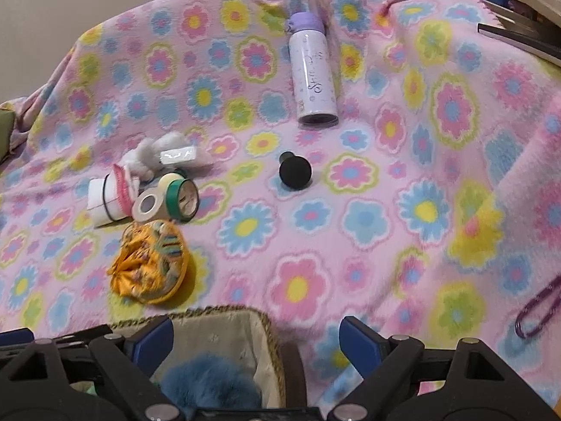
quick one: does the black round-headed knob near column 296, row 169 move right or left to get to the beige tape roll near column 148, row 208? left
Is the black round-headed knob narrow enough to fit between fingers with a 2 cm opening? no
